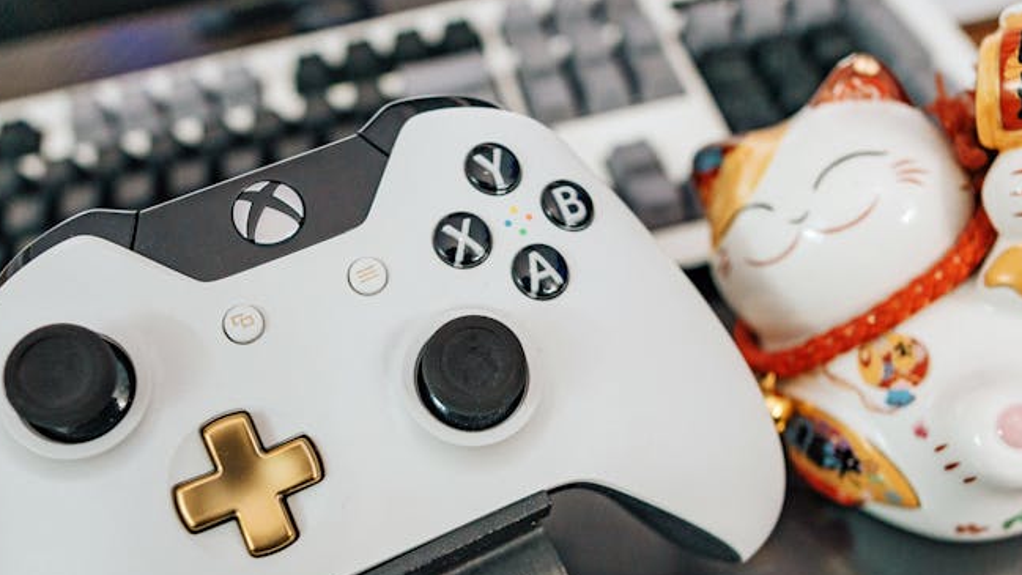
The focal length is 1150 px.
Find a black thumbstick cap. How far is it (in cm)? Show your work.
Position in the image: (68, 383)
Endpoints: (5, 361), (133, 402)
Apparent size = √((133 − 5)² + (402 − 361)²) = 134 px
Actual size ≈ 2.4 cm
Distance from the camera = focal length × actual size / apparent size = 1150 × 2.4 / 134 = 20.6 cm
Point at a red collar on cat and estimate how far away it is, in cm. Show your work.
Position in the image: (881, 312)
Endpoints: (758, 374), (994, 241)
Apparent size = √((994 − 758)² + (374 − 241)²) = 271 px
Actual size ≈ 5.5 cm
Distance from the camera = focal length × actual size / apparent size = 1150 × 5.5 / 271 = 23.3 cm
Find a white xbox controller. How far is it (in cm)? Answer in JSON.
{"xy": [309, 421], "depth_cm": 21.9}
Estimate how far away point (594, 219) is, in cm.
23.8
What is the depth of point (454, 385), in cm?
21.1
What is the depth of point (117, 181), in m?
0.322
